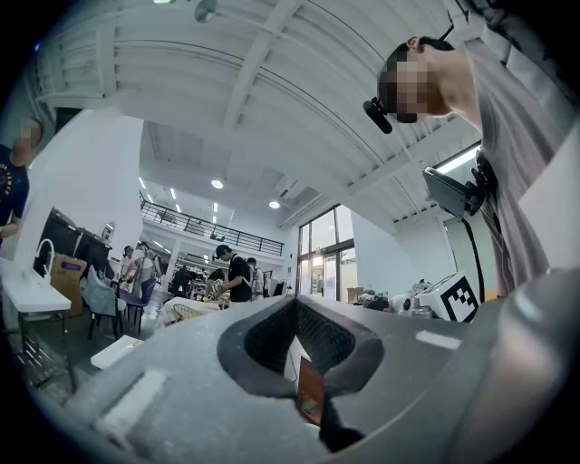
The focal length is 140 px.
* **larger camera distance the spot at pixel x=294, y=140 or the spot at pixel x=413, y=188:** spot at pixel x=413, y=188
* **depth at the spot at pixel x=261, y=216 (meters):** 8.14
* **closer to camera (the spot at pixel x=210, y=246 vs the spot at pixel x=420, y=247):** spot at pixel x=420, y=247
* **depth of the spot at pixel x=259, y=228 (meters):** 8.02
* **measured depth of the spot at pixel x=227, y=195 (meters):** 7.10
